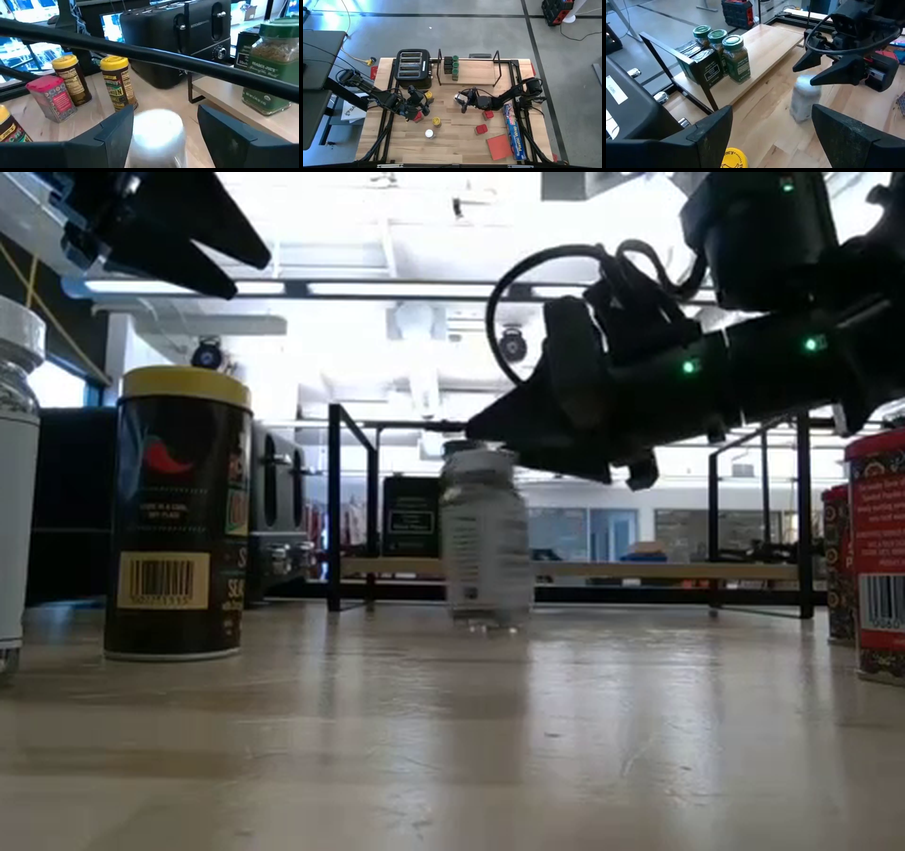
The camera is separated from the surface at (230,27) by 37.1 cm.
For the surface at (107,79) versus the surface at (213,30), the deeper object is the surface at (213,30).
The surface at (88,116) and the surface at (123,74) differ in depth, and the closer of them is the surface at (123,74).
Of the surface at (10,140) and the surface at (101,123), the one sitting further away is the surface at (10,140).
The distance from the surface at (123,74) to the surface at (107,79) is 2.9 cm.
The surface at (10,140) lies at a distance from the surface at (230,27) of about 45.6 cm.
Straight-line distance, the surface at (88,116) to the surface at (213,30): 33.9 cm.
